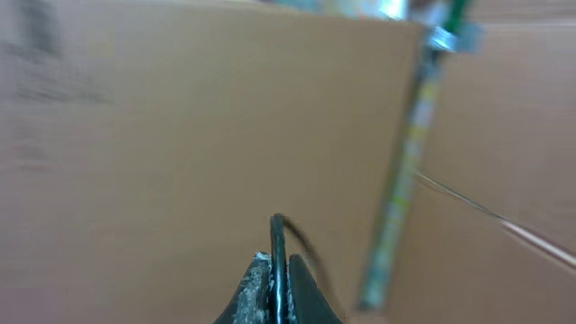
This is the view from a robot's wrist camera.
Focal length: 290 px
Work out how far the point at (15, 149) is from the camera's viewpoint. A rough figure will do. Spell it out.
thirty-five centimetres

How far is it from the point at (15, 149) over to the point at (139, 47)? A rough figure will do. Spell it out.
twenty centimetres

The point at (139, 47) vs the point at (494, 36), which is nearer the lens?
the point at (139, 47)

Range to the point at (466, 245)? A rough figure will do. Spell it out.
fifty-four centimetres

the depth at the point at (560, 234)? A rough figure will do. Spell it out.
forty-one centimetres

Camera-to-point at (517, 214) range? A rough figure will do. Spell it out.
forty-five centimetres

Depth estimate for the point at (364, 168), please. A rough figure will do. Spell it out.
fifty-four centimetres

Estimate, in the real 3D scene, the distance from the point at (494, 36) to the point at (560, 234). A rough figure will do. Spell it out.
thirty centimetres

